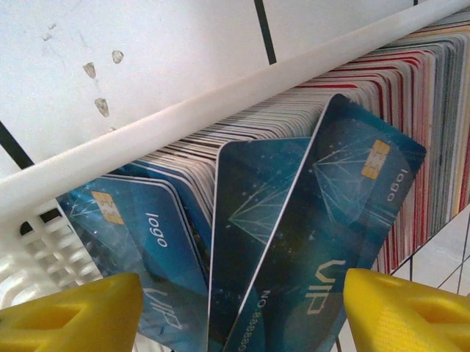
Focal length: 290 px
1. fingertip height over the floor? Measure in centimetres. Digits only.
4.5
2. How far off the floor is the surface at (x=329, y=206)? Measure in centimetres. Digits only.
5.8
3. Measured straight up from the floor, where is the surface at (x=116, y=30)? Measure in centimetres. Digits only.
0.0
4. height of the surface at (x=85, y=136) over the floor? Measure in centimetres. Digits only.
0.0
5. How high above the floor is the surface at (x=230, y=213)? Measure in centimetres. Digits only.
5.6
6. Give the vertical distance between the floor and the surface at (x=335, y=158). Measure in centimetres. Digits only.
5.8
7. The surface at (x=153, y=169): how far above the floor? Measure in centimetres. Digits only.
4.6
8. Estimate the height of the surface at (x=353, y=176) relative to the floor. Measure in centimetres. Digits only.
5.8
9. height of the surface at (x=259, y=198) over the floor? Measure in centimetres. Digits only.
5.7
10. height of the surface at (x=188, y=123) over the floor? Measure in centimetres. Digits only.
4.1
